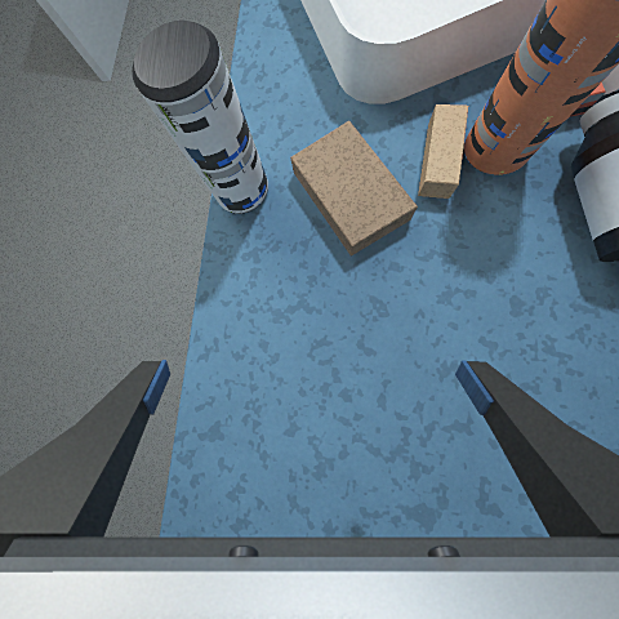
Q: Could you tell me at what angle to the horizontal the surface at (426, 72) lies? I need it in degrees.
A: Roughly 90 deg
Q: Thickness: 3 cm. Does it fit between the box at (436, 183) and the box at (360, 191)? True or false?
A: False
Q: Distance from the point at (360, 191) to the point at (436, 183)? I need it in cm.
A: Roughly 6 cm
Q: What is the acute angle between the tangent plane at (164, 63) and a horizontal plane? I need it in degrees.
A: Roughly 0 deg
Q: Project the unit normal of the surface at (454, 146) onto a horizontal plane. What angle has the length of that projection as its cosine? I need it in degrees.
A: Roughly 90 deg
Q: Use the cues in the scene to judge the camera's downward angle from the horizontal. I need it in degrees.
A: Roughly 78 deg
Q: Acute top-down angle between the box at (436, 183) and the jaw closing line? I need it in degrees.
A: Roughly 78 deg
